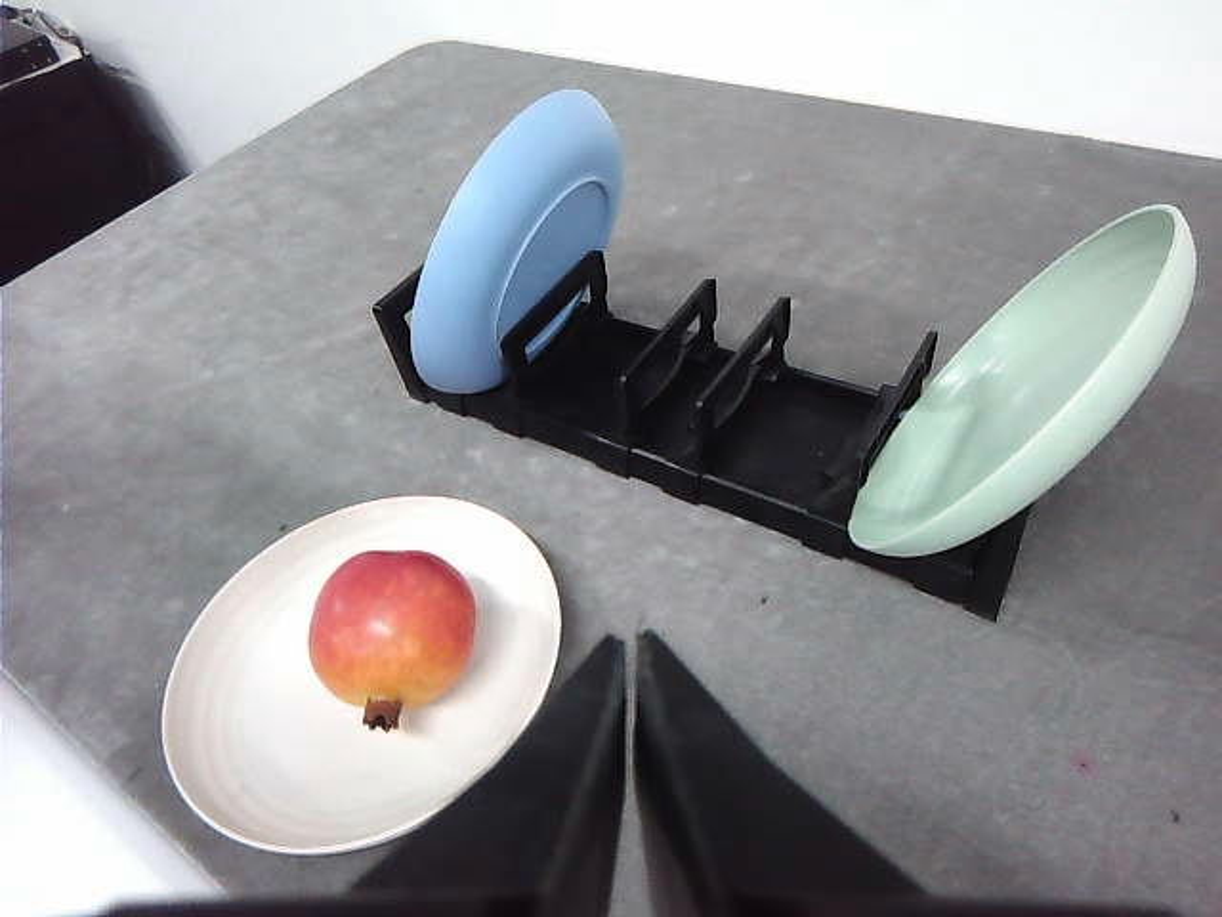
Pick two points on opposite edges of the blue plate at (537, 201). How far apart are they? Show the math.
Real size ≈ 18.4 cm
Opposite edges: (416, 366), (608, 115)
Size in the image = √((608 − 416)² + (366 − 115)²) = 316 px
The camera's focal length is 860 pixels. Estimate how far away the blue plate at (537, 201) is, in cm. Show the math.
Depth = focal length × real size ÷ size in the image = 860 × 18.4 ÷ 316 = 50.1 cm
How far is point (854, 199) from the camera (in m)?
0.70
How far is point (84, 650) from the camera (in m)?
0.49
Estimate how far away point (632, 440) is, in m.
0.51
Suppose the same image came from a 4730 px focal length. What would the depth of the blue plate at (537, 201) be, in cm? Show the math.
Depth = focal length × real size ÷ size in the image = 4730 × 18.4 ÷ 316 = 275.4 cm
